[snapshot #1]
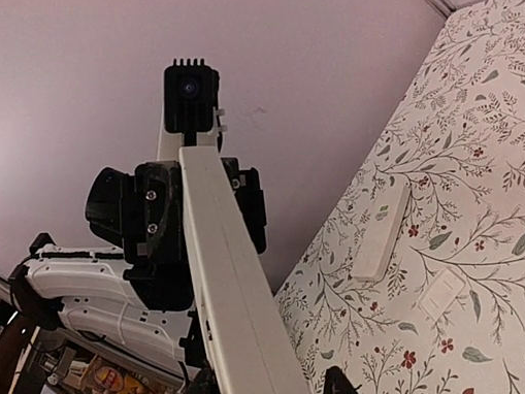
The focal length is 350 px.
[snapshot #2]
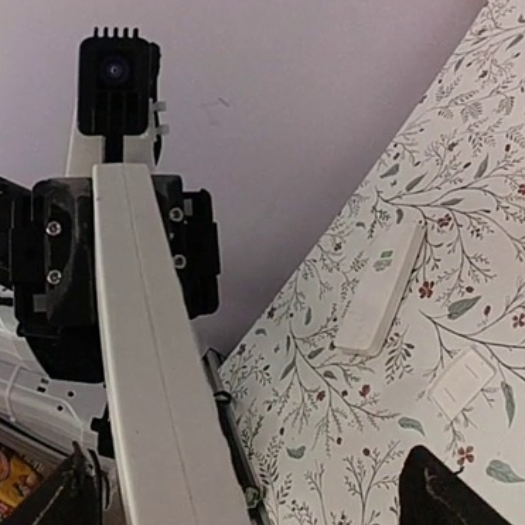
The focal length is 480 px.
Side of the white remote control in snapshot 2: right.
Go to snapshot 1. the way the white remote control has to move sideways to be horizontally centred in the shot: left.
